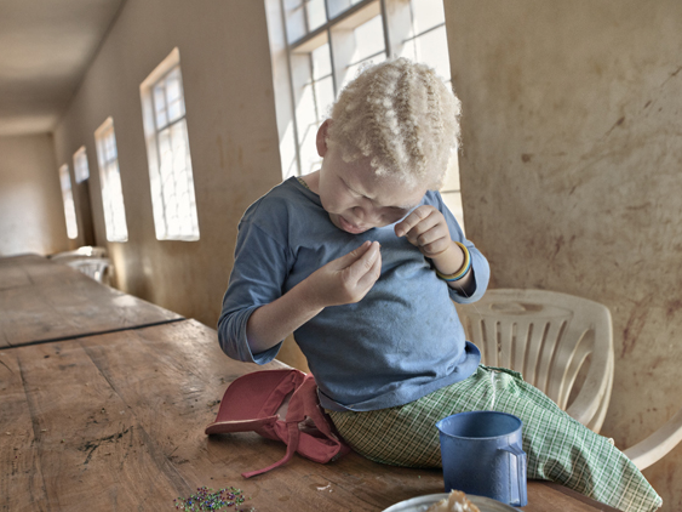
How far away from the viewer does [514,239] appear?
209 cm

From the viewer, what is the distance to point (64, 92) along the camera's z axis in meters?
10.4

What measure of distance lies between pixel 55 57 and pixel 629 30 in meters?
8.32

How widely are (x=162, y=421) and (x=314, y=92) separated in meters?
2.84

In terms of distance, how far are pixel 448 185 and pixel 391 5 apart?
0.87m

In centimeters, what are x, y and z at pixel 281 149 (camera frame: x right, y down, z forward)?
(-36, -63, 377)

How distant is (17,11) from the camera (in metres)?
6.47

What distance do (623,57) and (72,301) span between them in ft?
9.29

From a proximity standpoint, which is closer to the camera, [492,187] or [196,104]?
[492,187]

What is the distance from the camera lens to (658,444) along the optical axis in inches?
45.9

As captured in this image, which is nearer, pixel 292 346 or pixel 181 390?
pixel 181 390

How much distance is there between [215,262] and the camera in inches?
194

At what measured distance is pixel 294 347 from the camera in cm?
396

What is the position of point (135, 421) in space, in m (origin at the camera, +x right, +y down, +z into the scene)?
(-0.42, 0.33, 1.26)

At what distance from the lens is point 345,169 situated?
3.00 feet

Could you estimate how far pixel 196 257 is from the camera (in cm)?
536

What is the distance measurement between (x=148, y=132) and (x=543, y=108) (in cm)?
539

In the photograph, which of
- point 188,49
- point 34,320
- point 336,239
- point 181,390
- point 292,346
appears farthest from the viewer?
point 188,49

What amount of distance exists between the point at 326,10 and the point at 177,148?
3.06m

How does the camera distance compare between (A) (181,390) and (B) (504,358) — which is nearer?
(A) (181,390)

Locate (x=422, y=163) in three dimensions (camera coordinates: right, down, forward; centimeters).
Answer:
(11, -13, 88)

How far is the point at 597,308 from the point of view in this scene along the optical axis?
164 cm

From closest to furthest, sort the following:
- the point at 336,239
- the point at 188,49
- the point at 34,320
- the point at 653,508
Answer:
the point at 653,508
the point at 336,239
the point at 34,320
the point at 188,49
